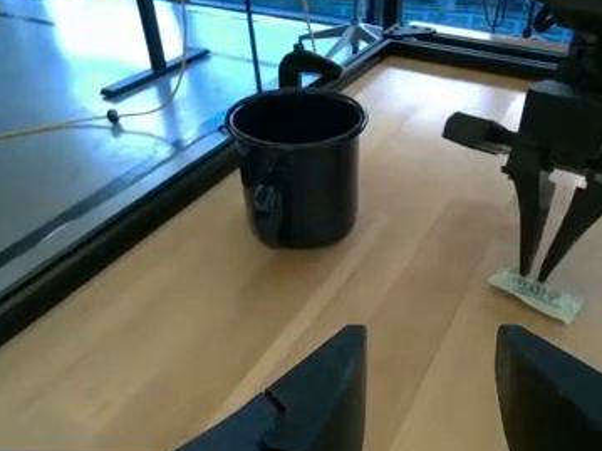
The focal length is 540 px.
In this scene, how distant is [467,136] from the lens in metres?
0.388

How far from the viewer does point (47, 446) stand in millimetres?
284

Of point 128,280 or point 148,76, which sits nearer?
point 128,280

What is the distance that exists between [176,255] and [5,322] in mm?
115

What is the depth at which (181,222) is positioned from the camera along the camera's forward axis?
44.6 centimetres

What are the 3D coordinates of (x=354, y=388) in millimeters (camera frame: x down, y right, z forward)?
(27, 9, 87)

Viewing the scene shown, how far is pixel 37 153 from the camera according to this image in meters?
2.347

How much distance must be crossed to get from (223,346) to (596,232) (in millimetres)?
309

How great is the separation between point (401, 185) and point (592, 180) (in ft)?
0.640

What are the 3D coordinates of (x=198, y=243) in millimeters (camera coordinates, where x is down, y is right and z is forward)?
(15, -76, 422)

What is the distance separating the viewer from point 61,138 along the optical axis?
8.045 ft

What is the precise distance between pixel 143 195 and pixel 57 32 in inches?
139.51

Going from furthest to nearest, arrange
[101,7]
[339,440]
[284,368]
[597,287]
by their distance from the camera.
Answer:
1. [101,7]
2. [597,287]
3. [284,368]
4. [339,440]

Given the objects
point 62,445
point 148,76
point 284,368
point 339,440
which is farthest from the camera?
point 148,76

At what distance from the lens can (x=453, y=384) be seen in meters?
0.303

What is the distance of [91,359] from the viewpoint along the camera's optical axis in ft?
1.083

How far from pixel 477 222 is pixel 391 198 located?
0.076 metres

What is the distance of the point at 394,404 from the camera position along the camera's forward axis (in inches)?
11.54

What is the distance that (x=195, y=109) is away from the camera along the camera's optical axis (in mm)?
2658

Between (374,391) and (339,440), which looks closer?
(339,440)

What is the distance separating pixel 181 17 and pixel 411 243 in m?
3.290

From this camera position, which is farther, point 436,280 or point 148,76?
point 148,76

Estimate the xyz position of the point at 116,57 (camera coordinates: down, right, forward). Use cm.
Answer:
(-92.2, -100.5, 318.6)
